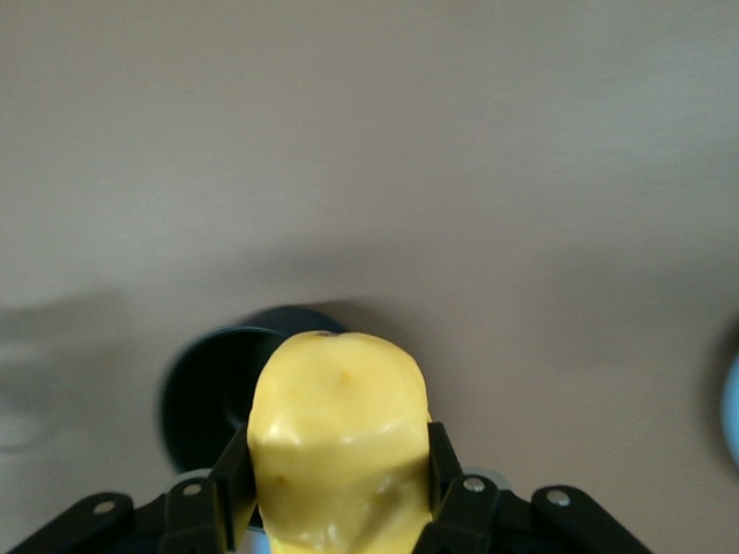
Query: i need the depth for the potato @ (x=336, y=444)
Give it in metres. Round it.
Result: 0.13
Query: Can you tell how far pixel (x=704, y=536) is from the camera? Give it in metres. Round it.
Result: 0.37
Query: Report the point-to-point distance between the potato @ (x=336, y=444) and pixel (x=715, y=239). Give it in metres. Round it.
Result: 0.34
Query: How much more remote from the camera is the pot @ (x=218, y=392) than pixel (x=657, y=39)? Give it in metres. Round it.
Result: 0.07
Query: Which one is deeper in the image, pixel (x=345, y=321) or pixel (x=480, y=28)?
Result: pixel (x=345, y=321)
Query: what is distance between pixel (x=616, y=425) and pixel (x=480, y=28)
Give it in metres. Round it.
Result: 0.34
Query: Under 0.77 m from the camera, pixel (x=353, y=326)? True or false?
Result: True.
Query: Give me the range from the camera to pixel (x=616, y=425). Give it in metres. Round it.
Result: 0.37
